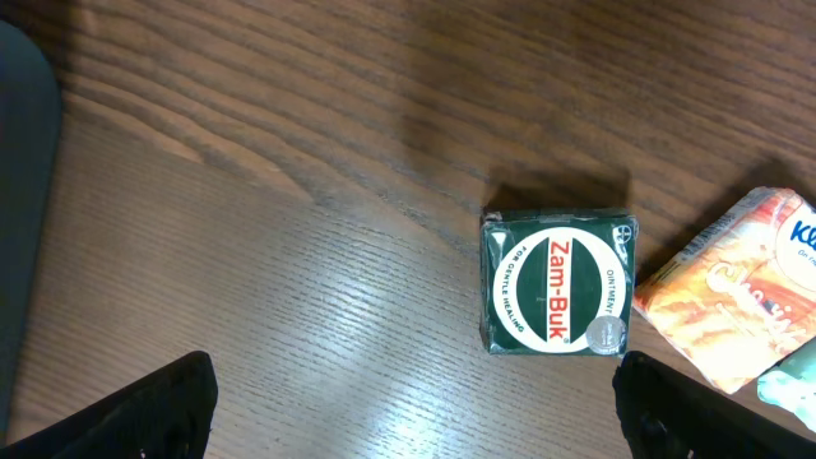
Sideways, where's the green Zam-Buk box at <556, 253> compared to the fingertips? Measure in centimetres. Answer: right by 6.1
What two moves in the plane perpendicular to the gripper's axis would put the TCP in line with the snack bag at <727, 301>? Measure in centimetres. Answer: right by 12.9, then down by 2.7
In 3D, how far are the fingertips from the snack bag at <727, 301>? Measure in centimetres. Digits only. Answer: 14.8
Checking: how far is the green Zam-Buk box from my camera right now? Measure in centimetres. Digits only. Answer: 17.2
